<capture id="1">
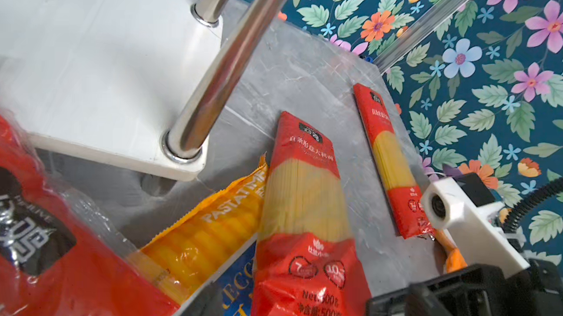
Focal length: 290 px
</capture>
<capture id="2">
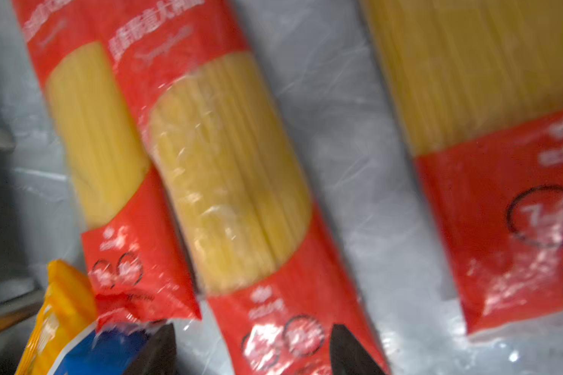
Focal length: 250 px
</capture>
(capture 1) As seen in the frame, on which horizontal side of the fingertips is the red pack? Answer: Right
